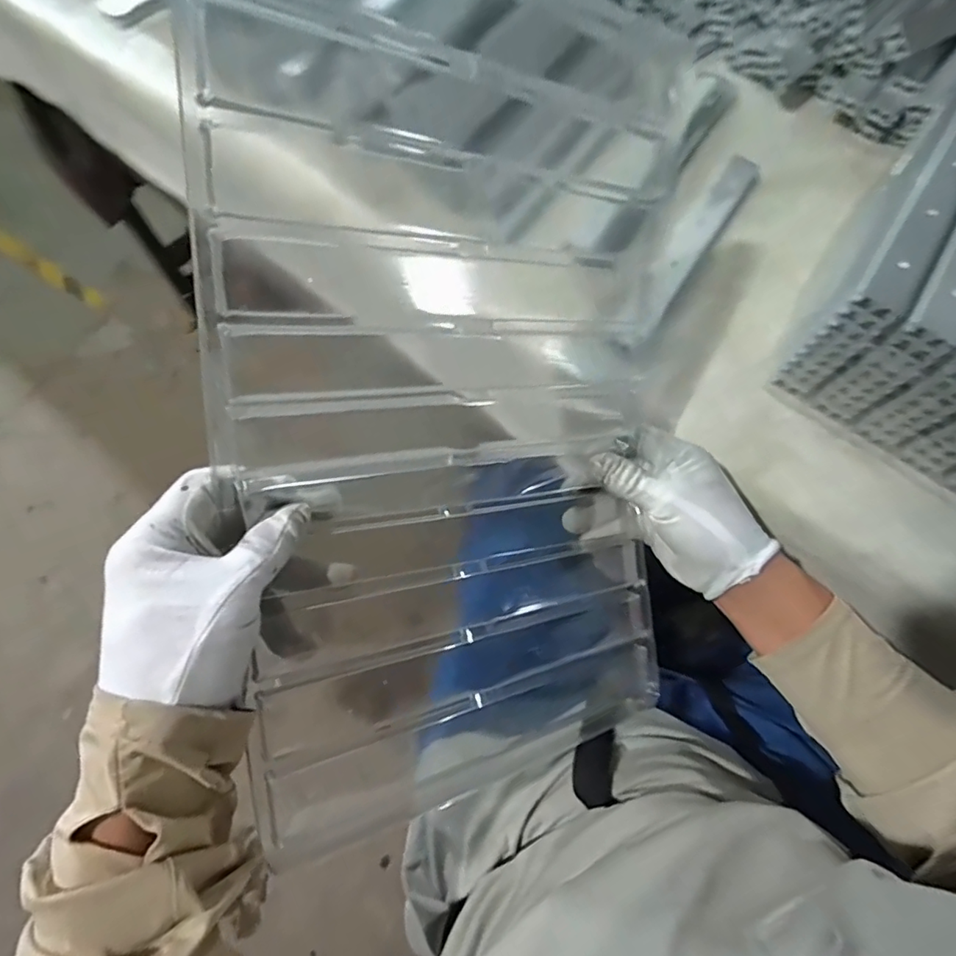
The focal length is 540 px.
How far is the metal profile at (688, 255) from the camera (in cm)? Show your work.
Endpoints: (745, 158), (618, 342)
Actual size ≈ 21.1 cm
Size in the image = sqrt((745 - 618)^2 + (342 - 158)^2) = 224 px
Distance = focal length * actual size / size in the image = 540 * 21.1 / 224 = 50.9 cm
